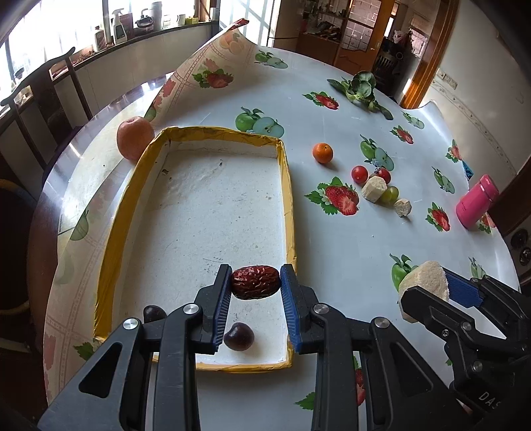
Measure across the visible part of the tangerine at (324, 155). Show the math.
Real size ≈ 3.8 cm
Endpoints: (315, 143), (329, 162)
Apparent size = √((329 - 315)² + (162 - 143)²) = 24 px
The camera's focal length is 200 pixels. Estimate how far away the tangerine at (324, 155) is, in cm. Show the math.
Depth = focal length × real size / apparent size = 200 × 3.8 / 24 = 31.7 cm
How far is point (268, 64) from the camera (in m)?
0.425
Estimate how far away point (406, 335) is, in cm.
17.8
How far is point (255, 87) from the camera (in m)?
0.388
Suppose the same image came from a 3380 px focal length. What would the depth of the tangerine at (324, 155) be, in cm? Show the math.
Depth = focal length × real size / apparent size = 3380 × 3.8 / 24 = 535.2 cm
